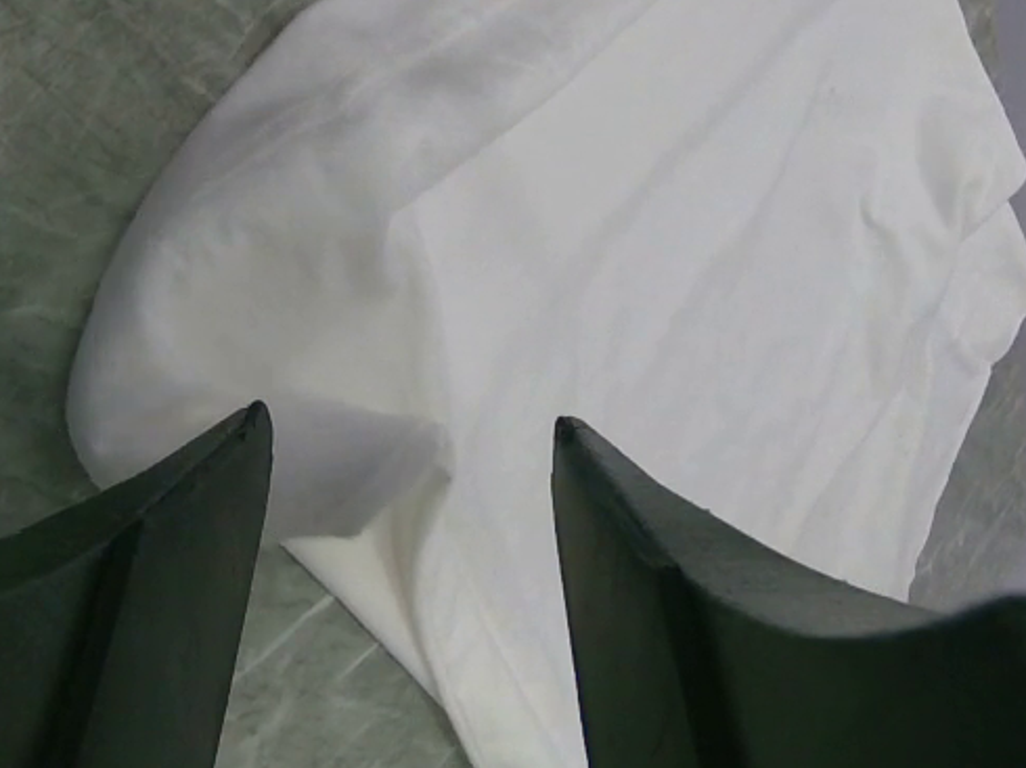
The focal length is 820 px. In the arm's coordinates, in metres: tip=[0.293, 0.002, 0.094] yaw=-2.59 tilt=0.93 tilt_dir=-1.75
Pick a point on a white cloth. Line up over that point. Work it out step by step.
White cloth: at (652, 162)
Going straight down, the gripper lands at: (219, 349)
Gap right in the picture ≈ 0.179 m
Gap up in the picture ≈ 0.043 m
Picture right, in the arm's axes = (cos(yaw), sin(yaw)) = (cos(-2.59), sin(-2.59)) = (-0.852, -0.524)
Picture up, in the arm's axes = (-sin(yaw), cos(yaw)) = (0.524, -0.852)
Move = gap right * picture right + gap up * picture up = 0.179 * (-0.852, -0.524) + 0.043 * (0.524, -0.852) = (-0.130, -0.130) m
New position = tip + move = (0.293, 0.002) + (-0.130, -0.130) = (0.163, -0.128) m
Length of the move = sqrt((-0.130)^2 + (-0.130)^2) = 0.184 m
Lined up before the move (within 0.02 m)? 0.184 >= 0.02, so no
